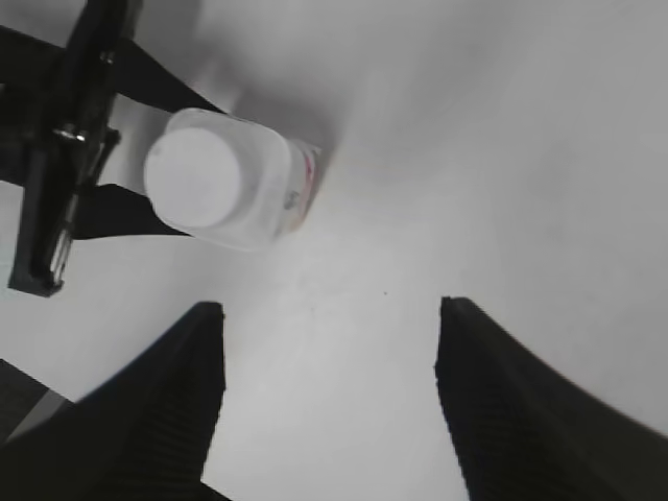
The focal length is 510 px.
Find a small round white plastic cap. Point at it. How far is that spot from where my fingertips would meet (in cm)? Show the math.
Where the fingertips would meet: at (331, 339), depth ≈ 12.1 cm
Small round white plastic cap: at (193, 180), depth ≈ 19.2 cm
Forward = object depth - fingertip depth = 19.2 - 12.1 = 7.1 cm
Right of the fingertips ≈ -5.2 cm
Down from the fingertips ≈ -4.5 cm
Distance = √(forward² + right² + down²) = √(7.1² + (-5.2)² + (-4.5)²) = 9.9 cm
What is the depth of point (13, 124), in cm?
20.1
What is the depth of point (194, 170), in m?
0.19
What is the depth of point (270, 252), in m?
0.32
